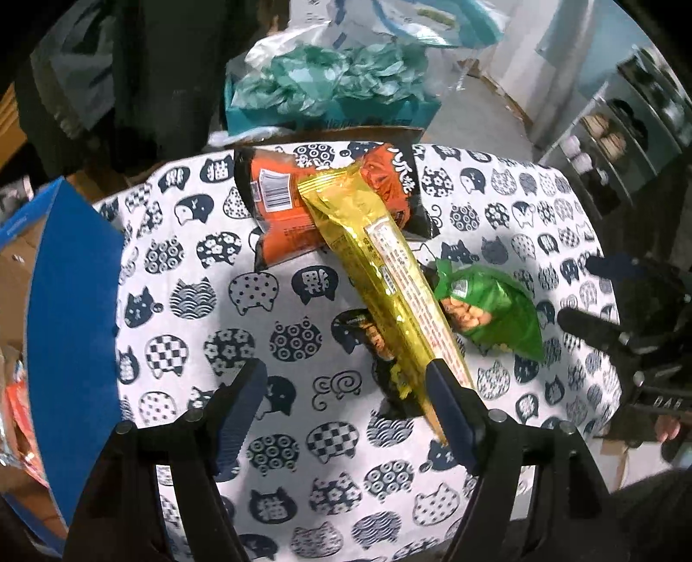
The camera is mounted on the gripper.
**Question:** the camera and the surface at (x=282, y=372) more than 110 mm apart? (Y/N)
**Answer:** Y

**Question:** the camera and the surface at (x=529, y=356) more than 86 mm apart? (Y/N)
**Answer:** Y

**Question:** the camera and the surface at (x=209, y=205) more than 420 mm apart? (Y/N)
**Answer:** N

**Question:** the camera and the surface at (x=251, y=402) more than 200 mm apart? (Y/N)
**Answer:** N

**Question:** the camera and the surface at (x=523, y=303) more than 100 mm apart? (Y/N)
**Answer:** Y

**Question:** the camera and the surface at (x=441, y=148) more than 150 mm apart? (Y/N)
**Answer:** Y

